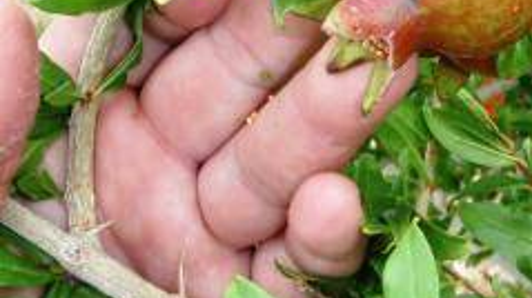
Question: How far does the camera sit from the thin twig @ [87, 125]? Report lengths in millimetres.
Answer: 451 millimeters

Question: What's the depth of point [5, 65] in this frame? Report lengths in millimetres.
Answer: 422 millimeters

Question: I'd like the distance from the camera to point [317, 147]. Report lengths in millimetres.
Answer: 456 millimeters

Question: What's the camera depth reading for point [350, 14]? Report lengths in millimetres.
Answer: 388 millimeters

Question: 800 millimeters: is point [279, 194] farther than that from the camera? Return a boolean.
Answer: False

